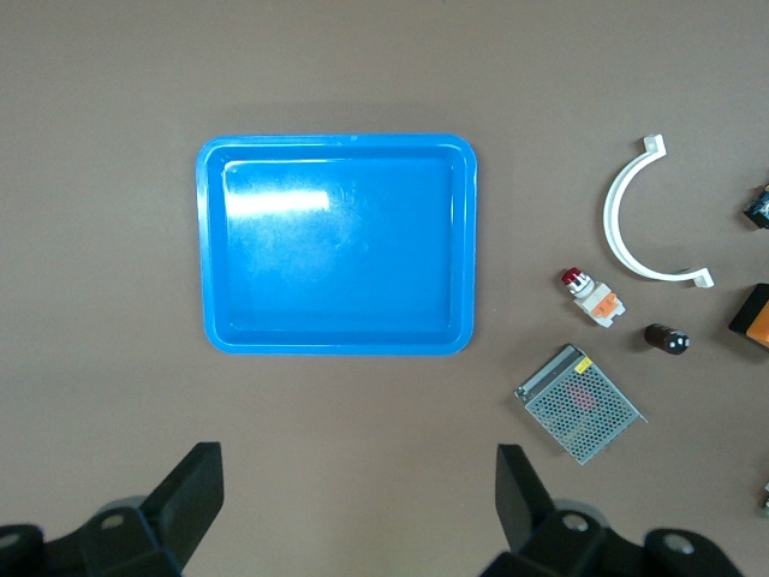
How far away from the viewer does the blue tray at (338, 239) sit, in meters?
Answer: ~0.588 meters.
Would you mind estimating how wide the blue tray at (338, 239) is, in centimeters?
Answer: ~33.2 centimeters.
